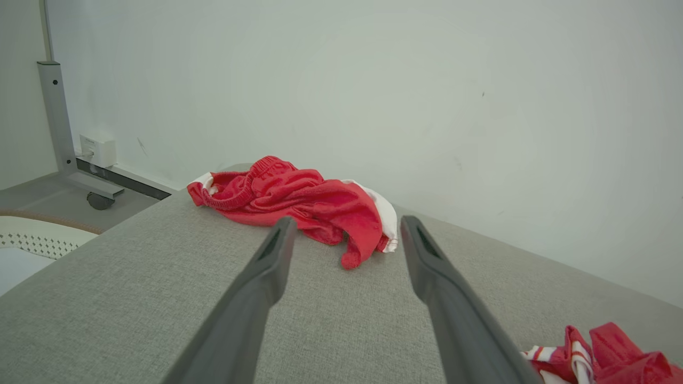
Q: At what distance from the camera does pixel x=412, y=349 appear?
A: 0.216 m.
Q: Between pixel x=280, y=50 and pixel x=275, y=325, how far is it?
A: 0.610 m.
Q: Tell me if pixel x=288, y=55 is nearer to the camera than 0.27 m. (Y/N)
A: N.
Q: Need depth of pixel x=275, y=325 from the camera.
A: 0.207 m.
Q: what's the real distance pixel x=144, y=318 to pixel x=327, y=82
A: 0.573 m.
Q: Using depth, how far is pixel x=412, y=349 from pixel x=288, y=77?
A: 0.616 m.
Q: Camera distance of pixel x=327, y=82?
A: 0.610 m.
